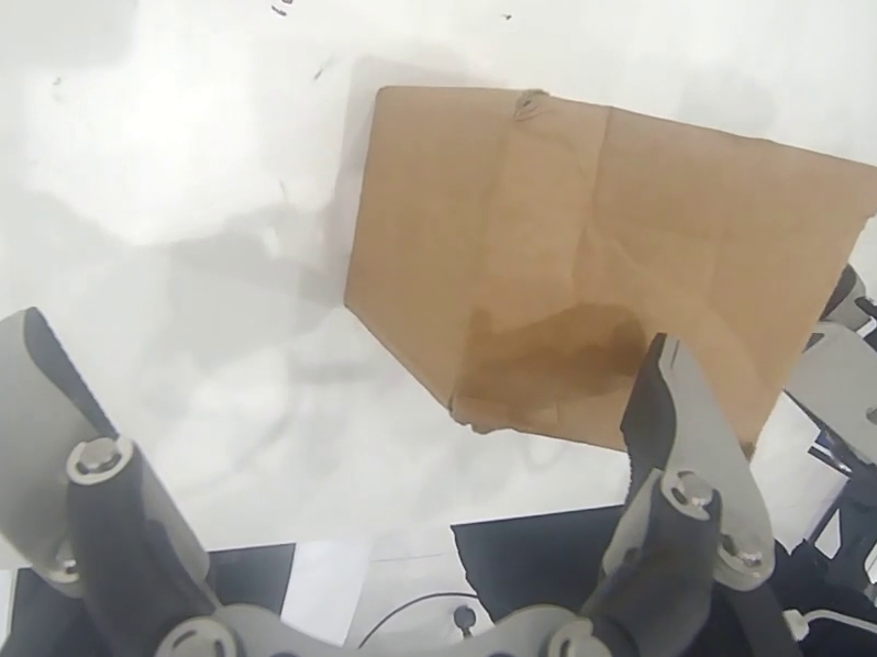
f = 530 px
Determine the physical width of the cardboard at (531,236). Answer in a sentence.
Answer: I'd estimate 3.1 inches.
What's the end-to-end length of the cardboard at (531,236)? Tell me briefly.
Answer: About 5.1 inches.
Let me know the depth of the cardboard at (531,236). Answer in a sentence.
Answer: The camera is 4.4 inches from the cardboard at (531,236).
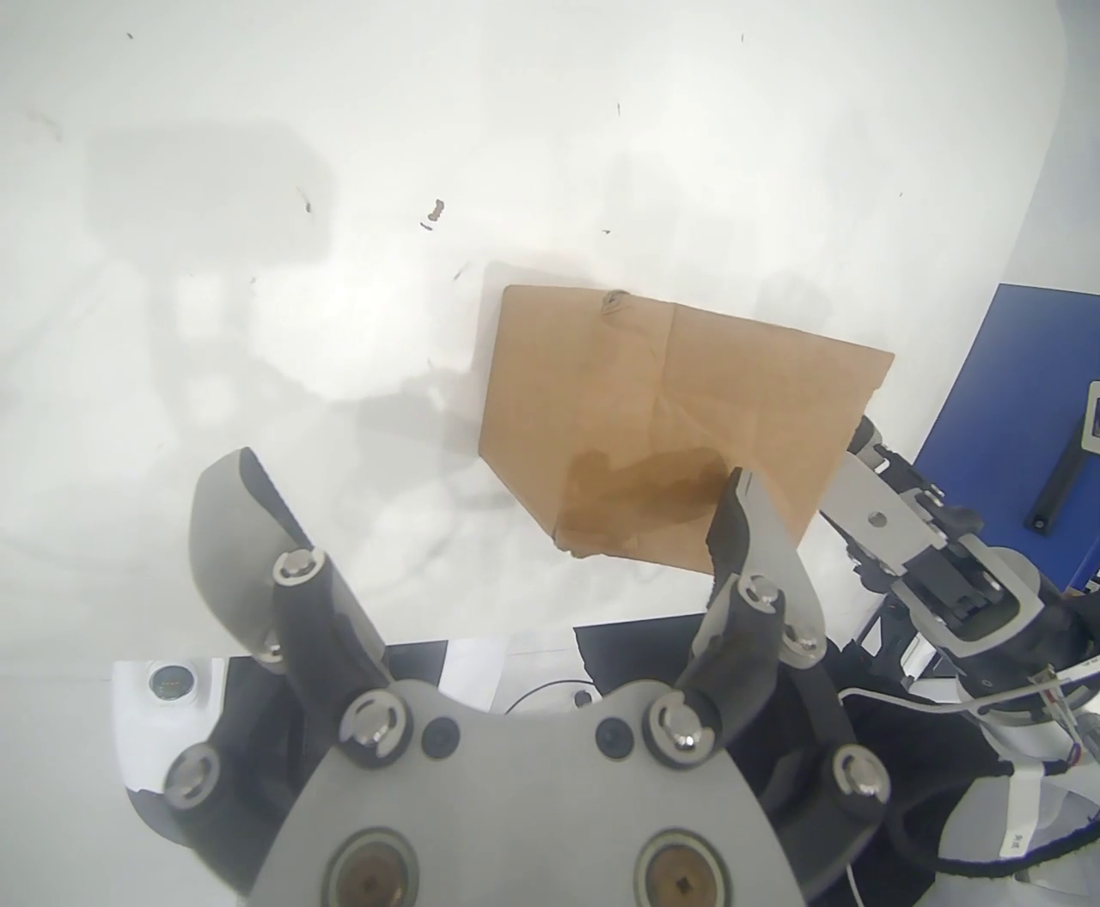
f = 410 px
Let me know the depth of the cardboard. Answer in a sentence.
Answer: The camera is 4.5 inches from the cardboard.
